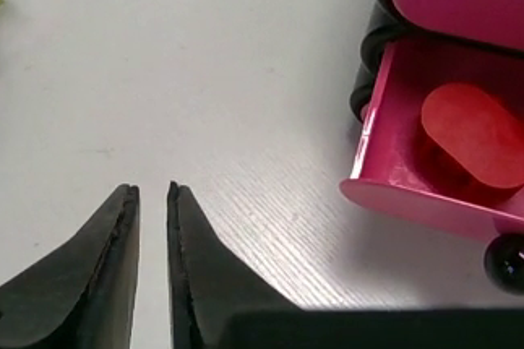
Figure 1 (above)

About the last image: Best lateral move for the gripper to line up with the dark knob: right.
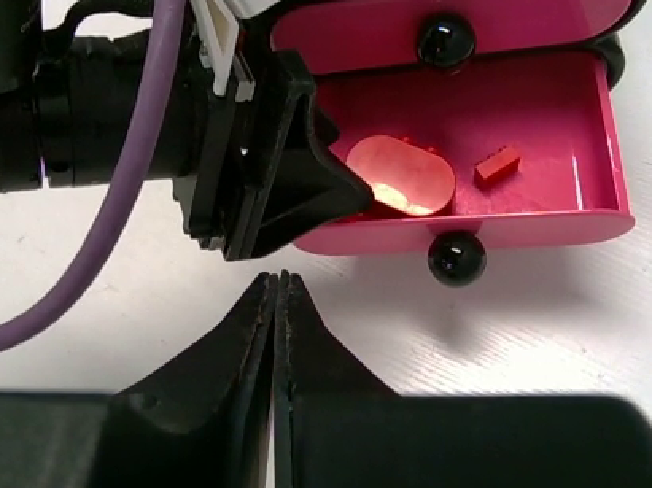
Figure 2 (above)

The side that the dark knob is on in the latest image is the right.
